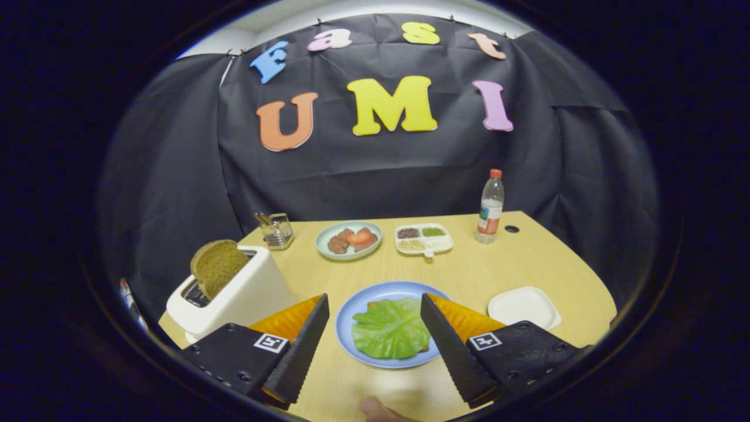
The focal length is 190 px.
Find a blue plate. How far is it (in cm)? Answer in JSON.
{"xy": [391, 291], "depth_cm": 34.0}
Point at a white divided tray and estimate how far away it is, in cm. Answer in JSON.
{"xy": [428, 245], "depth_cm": 49.4}
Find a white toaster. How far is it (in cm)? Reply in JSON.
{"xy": [256, 293], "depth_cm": 18.9}
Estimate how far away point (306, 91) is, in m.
0.623
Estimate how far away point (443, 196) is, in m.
0.795
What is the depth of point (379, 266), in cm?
44.7
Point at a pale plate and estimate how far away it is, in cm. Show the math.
Location: (355, 226)
Opposite edges: (316, 246), (382, 235)
Size in the image = sqrt((382 - 316)^2 + (246 - 235)^2) = 67 px
Actual size ≈ 20.2 cm
Depth = focal length * actual size / size in the image = 190 * 20.2 / 67 = 57.3 cm
